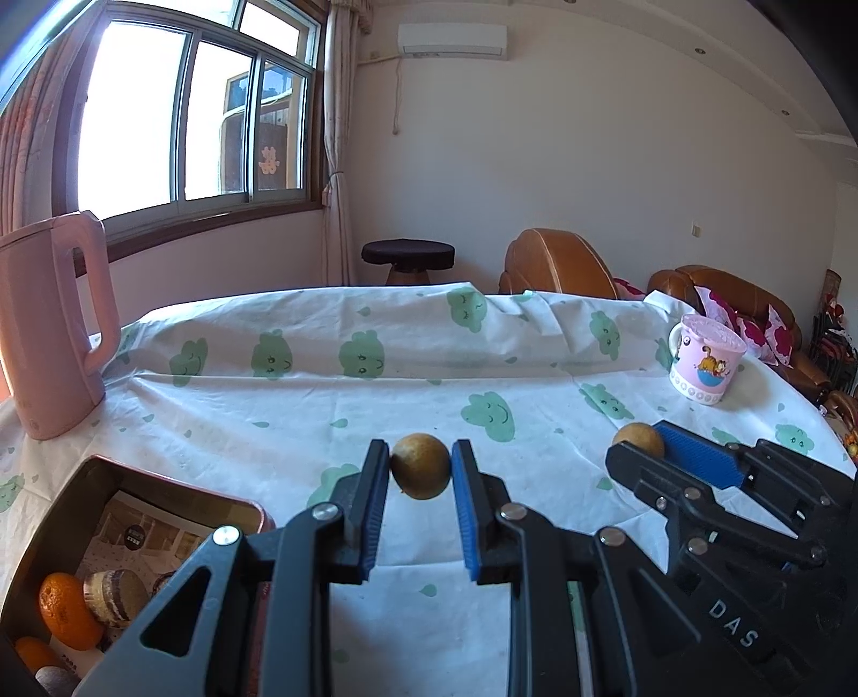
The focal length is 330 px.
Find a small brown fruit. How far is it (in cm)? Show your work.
Location: (421, 458)
Edge pixels: (420, 433), (420, 499)
Apparent size = 499 - 433 = 66 px
Physical size ≈ 2.6 cm
Depth = focal length · physical size / apparent size = 330 · 2.6 / 66 = 13.0 cm
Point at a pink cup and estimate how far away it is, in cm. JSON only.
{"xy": [701, 364], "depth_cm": 27.4}
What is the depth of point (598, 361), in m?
0.34
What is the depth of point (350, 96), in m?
1.68
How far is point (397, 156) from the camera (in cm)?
203.5
